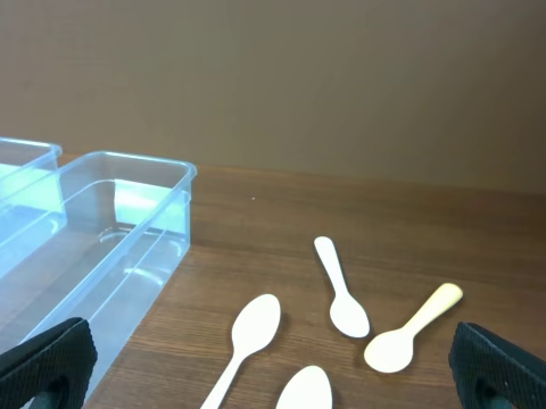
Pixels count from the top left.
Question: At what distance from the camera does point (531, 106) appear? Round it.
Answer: 21 inches.

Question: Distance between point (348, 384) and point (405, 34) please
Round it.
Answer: Roughly 18 inches in a straight line.

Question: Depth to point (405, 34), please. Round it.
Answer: Looks like 20 inches.

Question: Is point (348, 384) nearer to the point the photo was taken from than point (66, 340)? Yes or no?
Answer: no

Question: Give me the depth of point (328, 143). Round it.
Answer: Depth: 24 inches.

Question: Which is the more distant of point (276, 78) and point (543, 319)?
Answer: It would be point (276, 78).

